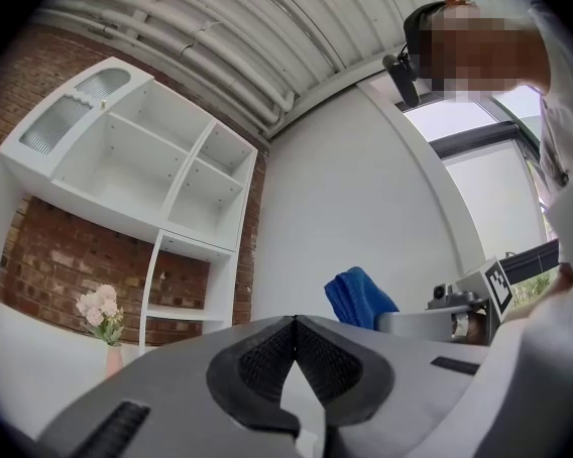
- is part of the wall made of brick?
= yes, there's exposed brick around the white shelving.
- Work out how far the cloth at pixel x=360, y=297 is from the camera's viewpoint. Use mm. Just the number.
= 119
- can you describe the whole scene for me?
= it's a wide, low view across a pale surface, with dark gripper fingers at the bottom and a blue cloth beyond them. on the left there's a white shelving unit against a brick wall and some pale flowers in a vase. a person with a blurred-out face is on the right near the windows, and pipes run along the ceiling.
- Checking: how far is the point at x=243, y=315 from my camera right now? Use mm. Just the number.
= 839
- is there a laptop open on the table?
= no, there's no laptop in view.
